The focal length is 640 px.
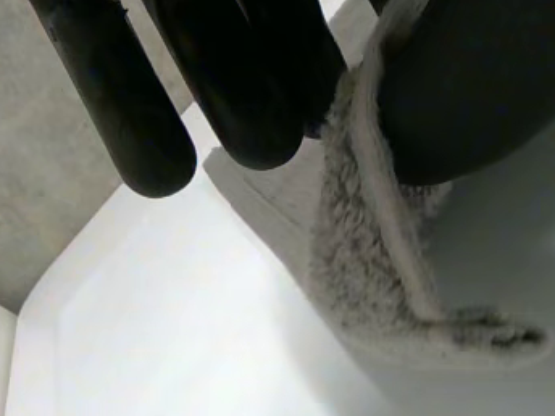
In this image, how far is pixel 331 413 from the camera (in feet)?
0.767

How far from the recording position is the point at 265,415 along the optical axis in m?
0.263

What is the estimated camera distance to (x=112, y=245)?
22.79 inches

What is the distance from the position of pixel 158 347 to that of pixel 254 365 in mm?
103

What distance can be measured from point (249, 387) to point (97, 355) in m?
0.193

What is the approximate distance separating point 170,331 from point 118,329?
0.255 feet

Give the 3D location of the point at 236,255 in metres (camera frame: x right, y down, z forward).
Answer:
(-0.023, 0.028, 0.377)

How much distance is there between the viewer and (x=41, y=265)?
0.698 meters

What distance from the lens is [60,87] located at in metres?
0.654

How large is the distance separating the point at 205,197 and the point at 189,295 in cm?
10.4

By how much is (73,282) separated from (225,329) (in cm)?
30.8

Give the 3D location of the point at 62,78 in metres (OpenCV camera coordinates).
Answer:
(-0.215, -0.131, 0.652)

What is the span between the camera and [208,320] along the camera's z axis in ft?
1.151

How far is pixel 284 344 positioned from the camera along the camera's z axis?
0.283 meters

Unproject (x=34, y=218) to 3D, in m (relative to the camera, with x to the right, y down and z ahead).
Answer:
(-0.251, 0.010, 0.684)

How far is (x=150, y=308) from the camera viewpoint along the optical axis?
423 millimetres

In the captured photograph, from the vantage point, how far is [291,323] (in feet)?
0.949
